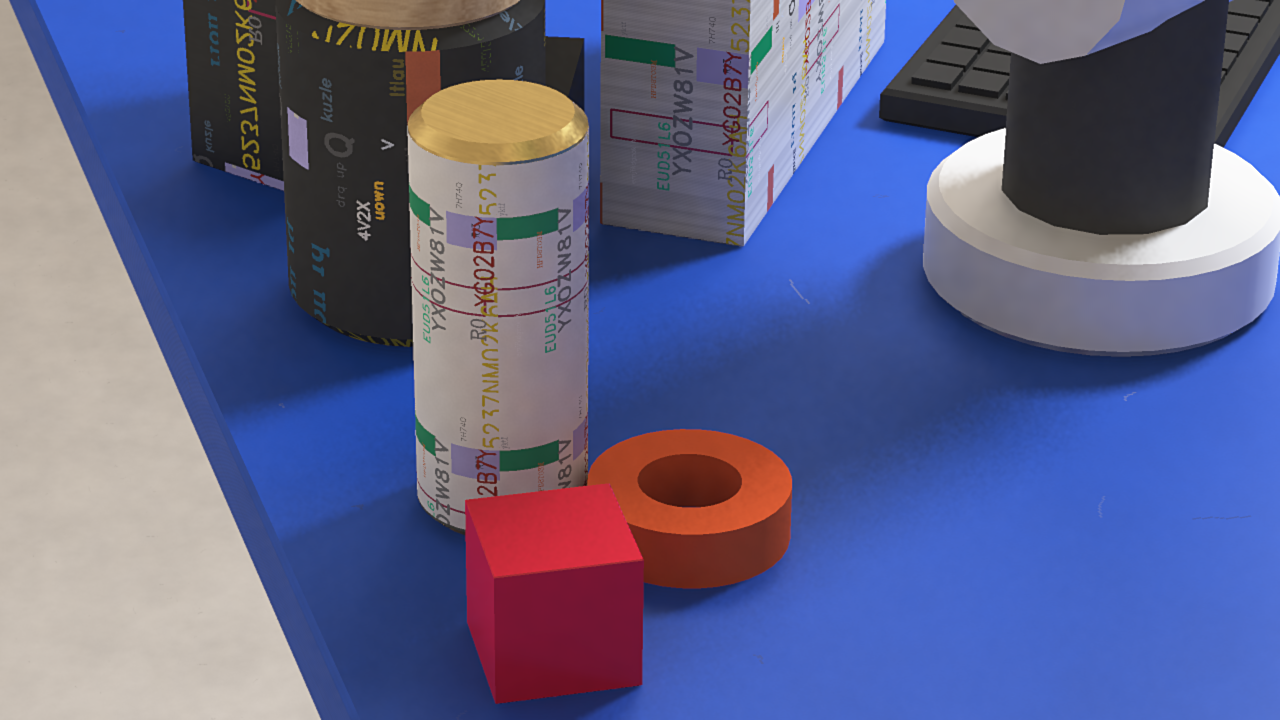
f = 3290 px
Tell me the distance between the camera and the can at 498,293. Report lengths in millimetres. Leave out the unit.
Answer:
961
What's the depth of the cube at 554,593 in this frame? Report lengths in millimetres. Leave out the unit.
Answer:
917
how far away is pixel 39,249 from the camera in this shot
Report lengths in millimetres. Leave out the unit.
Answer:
3096
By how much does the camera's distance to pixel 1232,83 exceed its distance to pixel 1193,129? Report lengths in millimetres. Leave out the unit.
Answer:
173
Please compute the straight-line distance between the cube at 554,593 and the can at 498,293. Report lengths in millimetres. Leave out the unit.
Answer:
97
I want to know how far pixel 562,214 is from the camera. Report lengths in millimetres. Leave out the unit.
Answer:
958
